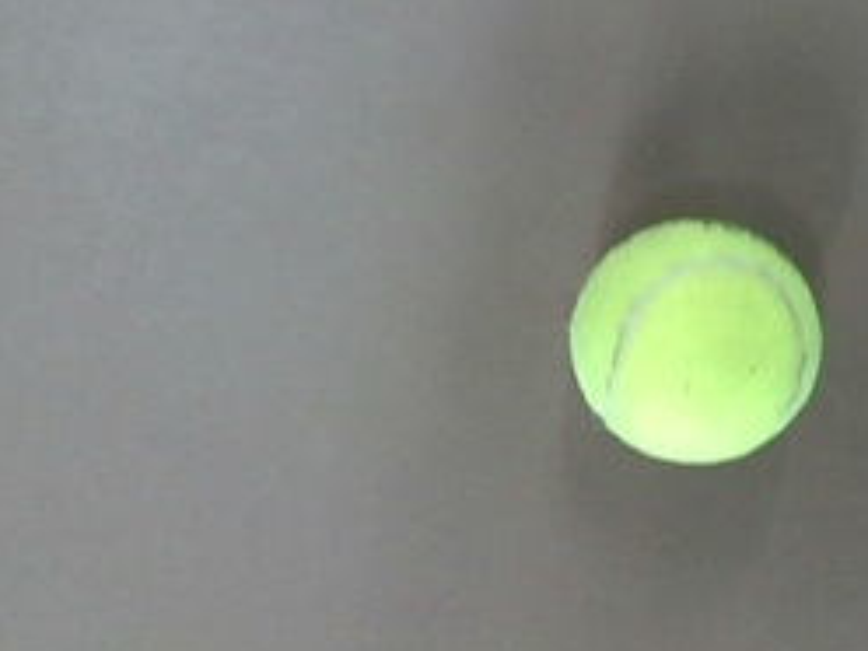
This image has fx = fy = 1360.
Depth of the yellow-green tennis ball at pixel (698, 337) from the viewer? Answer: 337 millimetres.
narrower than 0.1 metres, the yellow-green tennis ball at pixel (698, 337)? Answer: Yes.
